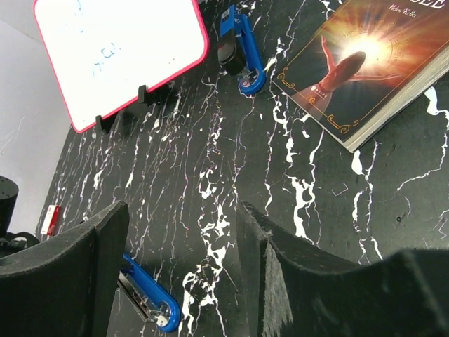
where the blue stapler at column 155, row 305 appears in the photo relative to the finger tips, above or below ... below
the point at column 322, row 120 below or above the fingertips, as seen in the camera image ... above
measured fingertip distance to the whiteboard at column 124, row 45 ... 44.1cm
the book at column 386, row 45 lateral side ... right
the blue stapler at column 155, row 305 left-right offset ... 4.1cm left
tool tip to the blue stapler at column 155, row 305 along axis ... 3.1cm
